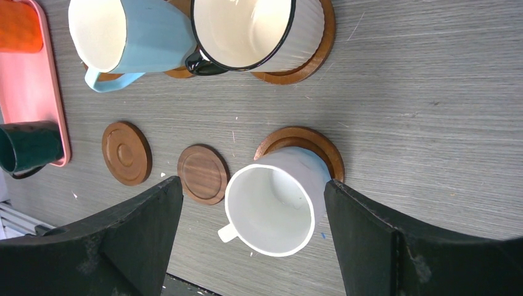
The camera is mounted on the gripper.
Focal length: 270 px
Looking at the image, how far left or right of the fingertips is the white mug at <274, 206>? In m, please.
Something like 0.023 metres right.
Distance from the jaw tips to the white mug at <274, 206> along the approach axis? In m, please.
Approximately 0.070 metres.
